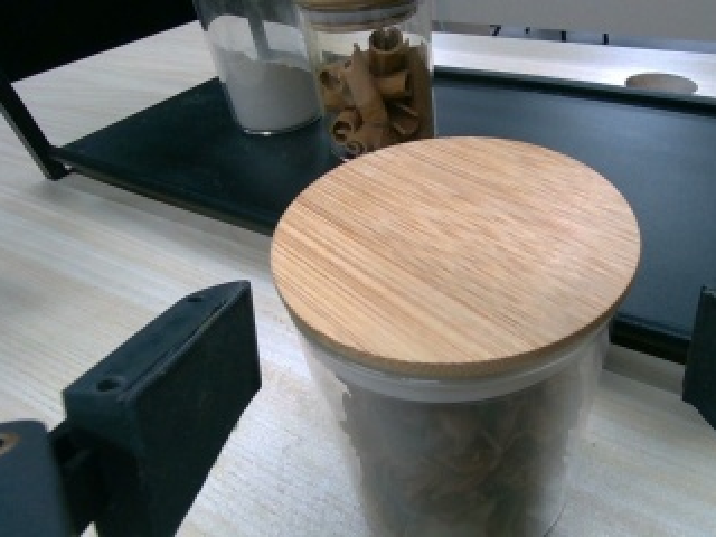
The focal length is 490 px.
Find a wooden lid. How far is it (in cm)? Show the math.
Pixel: (455, 251)
Opposite edges: (271, 257), (638, 257)
Size in pixels = 638 - 271 = 367 px
Actual size: about 6.5 cm
Depth = focal length * actual size / size in pixels = 490 * 6.5 / 367 = 8.7 cm
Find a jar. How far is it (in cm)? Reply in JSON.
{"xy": [368, 34], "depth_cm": 22.1}
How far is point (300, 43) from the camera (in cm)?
27.9
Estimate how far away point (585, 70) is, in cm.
39.5
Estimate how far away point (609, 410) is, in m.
0.16
